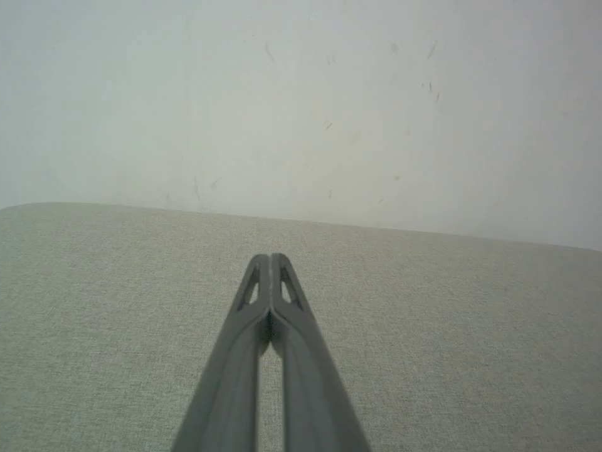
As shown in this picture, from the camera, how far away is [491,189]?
25.92 inches

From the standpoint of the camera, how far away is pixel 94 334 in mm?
235

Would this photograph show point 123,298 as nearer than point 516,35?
Yes

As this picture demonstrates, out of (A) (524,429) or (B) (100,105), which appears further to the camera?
(B) (100,105)

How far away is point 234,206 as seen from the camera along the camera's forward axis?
2.081 feet

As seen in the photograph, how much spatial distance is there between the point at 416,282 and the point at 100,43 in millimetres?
584

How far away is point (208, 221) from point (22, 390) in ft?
0.909

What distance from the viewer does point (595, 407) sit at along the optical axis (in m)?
0.240

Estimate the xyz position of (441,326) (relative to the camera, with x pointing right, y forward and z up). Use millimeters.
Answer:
(128, 293, -93)

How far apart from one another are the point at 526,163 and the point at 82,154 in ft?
2.857

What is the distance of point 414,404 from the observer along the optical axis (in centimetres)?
22.3

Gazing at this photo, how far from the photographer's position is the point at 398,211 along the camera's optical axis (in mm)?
669

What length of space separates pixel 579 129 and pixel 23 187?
1.109 meters

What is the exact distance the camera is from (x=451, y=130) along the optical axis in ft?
1.918

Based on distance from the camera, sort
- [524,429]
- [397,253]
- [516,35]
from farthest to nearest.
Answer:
[516,35] > [397,253] > [524,429]

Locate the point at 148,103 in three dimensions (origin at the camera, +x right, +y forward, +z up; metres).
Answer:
(-0.267, 0.515, 0.213)

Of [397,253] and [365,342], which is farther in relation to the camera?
[397,253]

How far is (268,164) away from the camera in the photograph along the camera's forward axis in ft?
1.940

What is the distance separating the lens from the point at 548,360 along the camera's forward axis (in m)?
0.275

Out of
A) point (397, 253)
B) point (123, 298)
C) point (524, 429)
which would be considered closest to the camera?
point (524, 429)

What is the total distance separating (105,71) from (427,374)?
61.4 centimetres

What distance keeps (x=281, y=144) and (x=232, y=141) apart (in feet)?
0.299

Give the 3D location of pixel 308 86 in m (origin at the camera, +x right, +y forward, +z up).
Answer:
(0.011, 0.522, 0.237)
